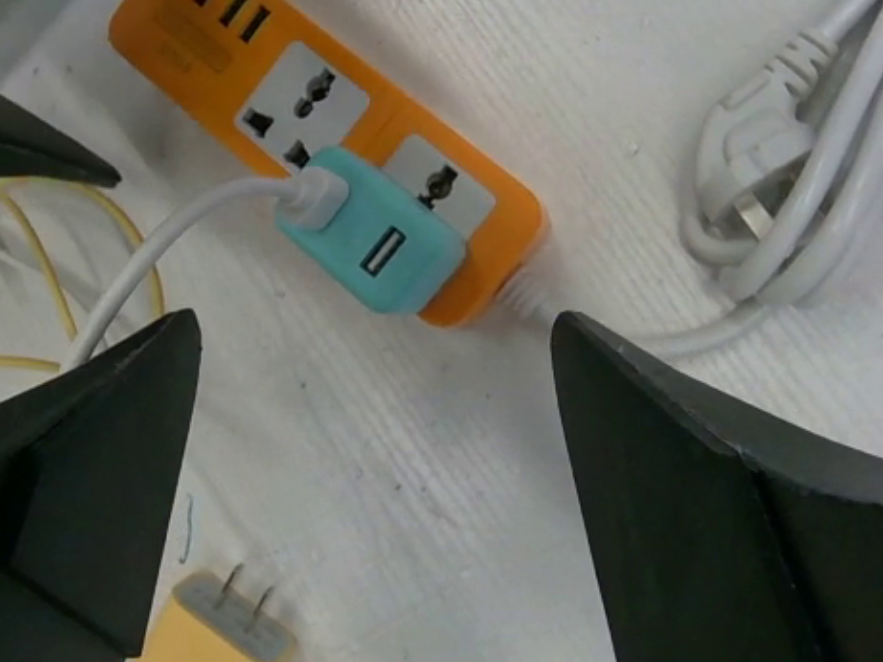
(1) If the camera photo were rotated 180 degrees, which side of the teal plug would the orange socket strip appear on: right or left?
Solution: right
(2) With pixel rows counted downward from the top edge, which has the smaller row number, the teal plug or the orange socket strip?
Solution: the orange socket strip
(3) Would a small rightward step of the gripper, as seen by the wrist camera, shrink its side-to-side gap to the orange socket strip?
Solution: no
